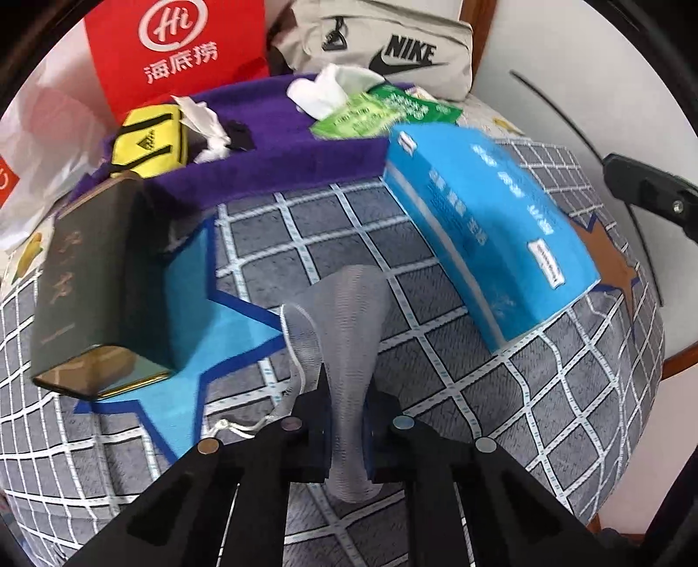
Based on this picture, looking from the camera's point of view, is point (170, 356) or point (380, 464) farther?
point (170, 356)

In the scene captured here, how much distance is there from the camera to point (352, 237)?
173 mm

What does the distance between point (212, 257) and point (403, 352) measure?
132 millimetres

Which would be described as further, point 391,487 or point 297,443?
point 391,487

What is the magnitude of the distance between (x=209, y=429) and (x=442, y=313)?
14.7 centimetres

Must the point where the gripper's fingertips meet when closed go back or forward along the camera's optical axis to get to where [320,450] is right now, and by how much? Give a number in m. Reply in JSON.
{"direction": "back", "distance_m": 0.060}

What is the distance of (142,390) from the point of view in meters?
0.118

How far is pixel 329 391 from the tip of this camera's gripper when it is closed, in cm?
3.0

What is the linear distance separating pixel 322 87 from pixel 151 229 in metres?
0.206

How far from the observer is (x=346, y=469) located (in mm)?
91

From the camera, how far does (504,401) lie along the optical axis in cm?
12.9

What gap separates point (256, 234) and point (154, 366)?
0.104 m

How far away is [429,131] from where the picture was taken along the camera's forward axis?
0.149 meters

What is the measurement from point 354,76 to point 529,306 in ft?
0.968

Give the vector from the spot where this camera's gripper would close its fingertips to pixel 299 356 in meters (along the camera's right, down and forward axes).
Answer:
(-0.022, -0.008, 0.001)

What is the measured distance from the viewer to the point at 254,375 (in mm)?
130

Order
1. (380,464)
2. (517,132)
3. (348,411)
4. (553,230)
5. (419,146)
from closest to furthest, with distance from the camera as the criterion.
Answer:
(380,464) → (348,411) → (553,230) → (419,146) → (517,132)

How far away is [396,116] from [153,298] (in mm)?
233

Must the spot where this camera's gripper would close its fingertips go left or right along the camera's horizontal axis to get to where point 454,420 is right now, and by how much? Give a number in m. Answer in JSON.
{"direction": "right", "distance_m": 0.059}

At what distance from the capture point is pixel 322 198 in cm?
18.6

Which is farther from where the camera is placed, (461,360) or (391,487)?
(461,360)

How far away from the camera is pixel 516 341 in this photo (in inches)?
4.88

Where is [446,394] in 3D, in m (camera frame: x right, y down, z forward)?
(0.055, 0.049, 0.131)

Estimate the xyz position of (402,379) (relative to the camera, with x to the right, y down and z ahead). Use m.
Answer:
(0.030, 0.040, 0.135)

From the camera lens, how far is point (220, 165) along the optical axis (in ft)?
0.485

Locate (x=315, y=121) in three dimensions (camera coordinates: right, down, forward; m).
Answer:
(-0.031, -0.188, 0.231)

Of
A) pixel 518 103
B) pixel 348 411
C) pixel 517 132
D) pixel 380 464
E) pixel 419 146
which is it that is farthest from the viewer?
pixel 518 103
